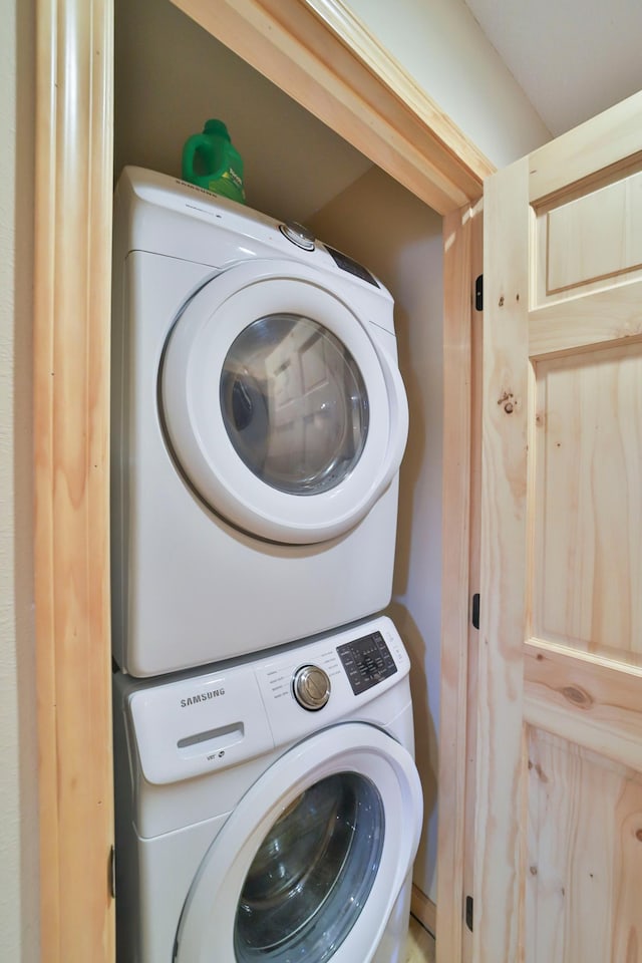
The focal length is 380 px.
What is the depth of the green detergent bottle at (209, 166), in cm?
81.5
